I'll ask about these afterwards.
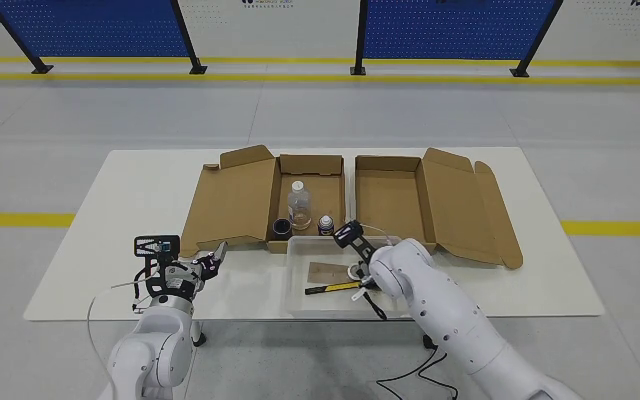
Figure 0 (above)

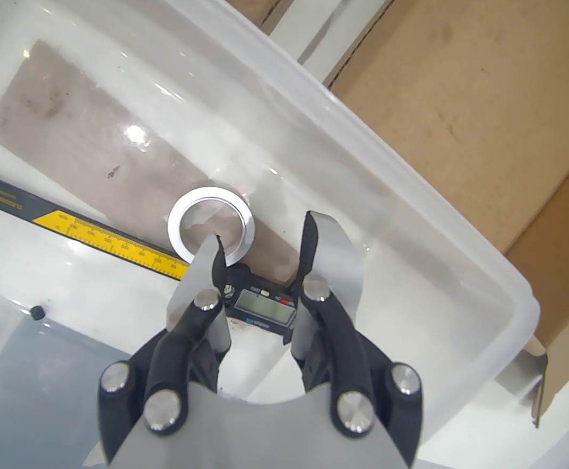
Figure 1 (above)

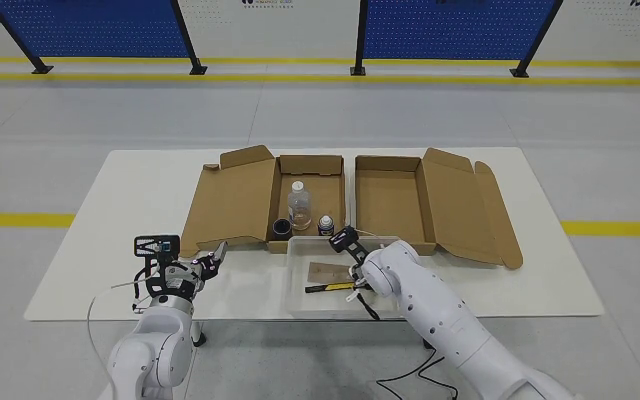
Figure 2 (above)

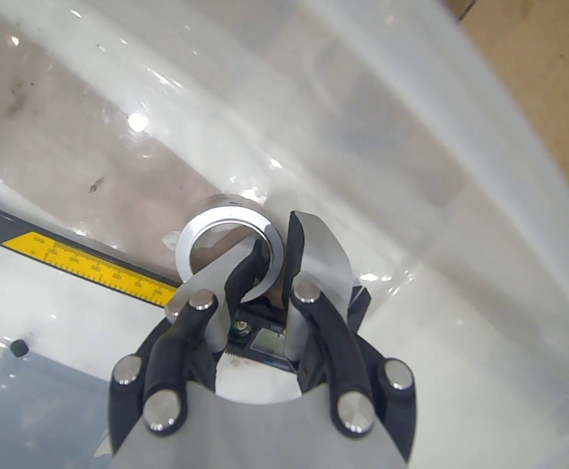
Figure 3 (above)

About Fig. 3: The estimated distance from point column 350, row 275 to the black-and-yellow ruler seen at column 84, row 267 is 12cm.
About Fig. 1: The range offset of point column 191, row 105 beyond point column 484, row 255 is 5cm.
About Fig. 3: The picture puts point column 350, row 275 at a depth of 9cm.
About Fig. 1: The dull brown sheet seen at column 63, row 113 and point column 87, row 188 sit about 4cm from each other.
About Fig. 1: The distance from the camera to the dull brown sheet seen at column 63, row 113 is 12cm.
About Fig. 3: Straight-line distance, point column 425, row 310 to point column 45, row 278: 22cm.
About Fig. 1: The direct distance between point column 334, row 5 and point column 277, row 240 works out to 14cm.
